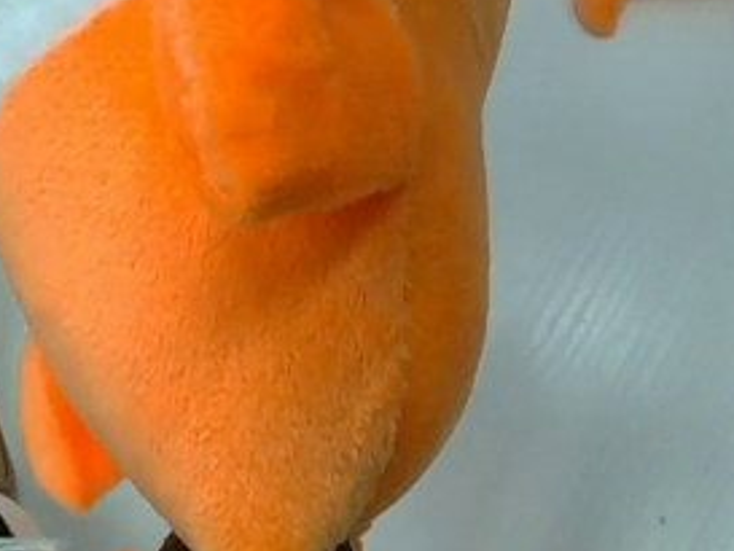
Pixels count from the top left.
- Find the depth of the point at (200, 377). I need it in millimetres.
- 101 mm.
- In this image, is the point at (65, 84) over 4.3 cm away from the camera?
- Yep.
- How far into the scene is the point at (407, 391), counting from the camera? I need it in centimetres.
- 11 cm.
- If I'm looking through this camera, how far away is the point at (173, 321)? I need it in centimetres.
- 10 cm.
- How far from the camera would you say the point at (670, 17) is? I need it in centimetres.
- 40 cm.
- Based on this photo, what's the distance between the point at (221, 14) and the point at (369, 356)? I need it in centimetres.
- 4 cm.
